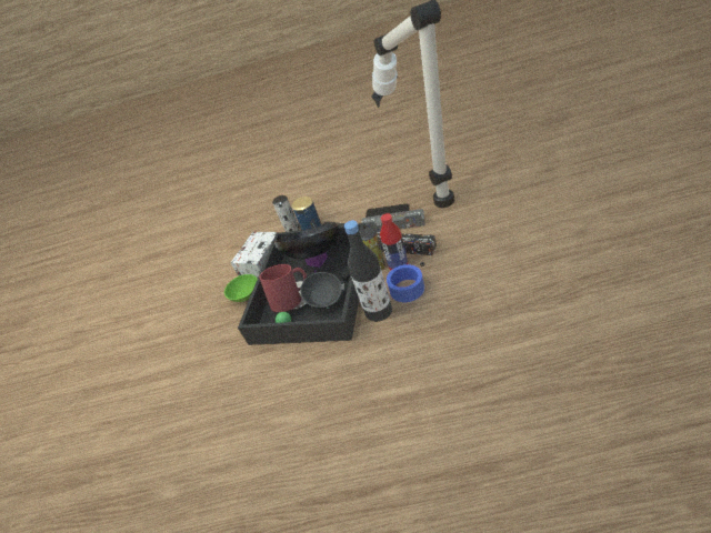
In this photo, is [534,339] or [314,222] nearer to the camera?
[534,339]

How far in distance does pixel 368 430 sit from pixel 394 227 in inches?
21.11

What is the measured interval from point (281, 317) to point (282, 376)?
17.3 cm

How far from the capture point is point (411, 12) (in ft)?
3.675

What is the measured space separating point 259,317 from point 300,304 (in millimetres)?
124

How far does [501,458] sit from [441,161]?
2.828 ft

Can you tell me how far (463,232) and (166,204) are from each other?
132.9 centimetres

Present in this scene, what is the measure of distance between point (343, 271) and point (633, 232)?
0.796 m

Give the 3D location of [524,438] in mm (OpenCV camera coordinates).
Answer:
(334, 338, 912)

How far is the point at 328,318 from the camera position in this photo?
1.280 meters

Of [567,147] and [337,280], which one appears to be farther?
[567,147]

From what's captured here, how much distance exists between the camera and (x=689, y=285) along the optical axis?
3.520ft

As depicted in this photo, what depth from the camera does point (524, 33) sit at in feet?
8.033

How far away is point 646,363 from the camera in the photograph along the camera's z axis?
0.962 m

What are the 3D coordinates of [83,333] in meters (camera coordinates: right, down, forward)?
(-0.884, 0.219, 1.506)

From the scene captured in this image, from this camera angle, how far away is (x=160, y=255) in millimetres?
1736

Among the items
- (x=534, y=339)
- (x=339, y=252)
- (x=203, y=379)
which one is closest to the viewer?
(x=534, y=339)

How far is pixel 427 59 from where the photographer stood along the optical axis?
118.1cm

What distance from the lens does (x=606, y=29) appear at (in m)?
2.234

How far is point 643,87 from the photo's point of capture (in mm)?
1761

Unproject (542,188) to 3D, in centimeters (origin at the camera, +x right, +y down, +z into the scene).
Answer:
(59.4, -24.9, 146.8)

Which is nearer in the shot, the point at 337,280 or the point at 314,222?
the point at 337,280

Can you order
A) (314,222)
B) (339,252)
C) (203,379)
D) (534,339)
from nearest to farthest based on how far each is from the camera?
(534,339) → (203,379) → (339,252) → (314,222)
